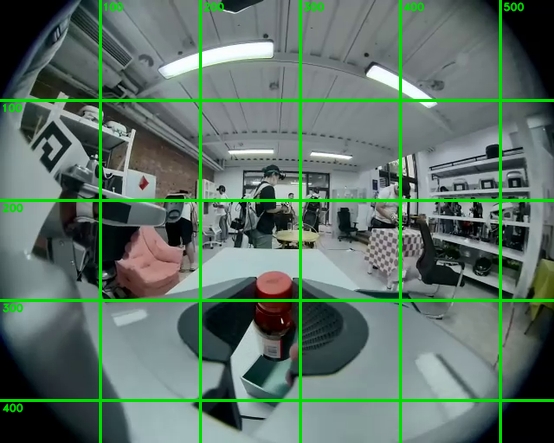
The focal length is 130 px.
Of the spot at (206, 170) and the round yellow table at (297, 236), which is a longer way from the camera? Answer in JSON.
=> {"value": "spot at (206, 170)"}
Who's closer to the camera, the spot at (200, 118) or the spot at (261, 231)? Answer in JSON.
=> {"value": "spot at (261, 231)"}
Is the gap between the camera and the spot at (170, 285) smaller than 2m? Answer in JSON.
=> {"value": true}
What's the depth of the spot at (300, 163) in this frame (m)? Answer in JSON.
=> {"value_m": 4.64}
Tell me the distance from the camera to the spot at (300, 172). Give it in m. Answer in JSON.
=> {"value_m": 4.67}
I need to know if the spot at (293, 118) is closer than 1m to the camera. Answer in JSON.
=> {"value": false}
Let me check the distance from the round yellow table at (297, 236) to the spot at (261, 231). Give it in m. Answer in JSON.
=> {"value_m": 0.46}
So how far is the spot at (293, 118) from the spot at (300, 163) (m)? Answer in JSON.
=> {"value_m": 2.36}
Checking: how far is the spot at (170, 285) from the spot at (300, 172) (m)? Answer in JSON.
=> {"value_m": 4.79}
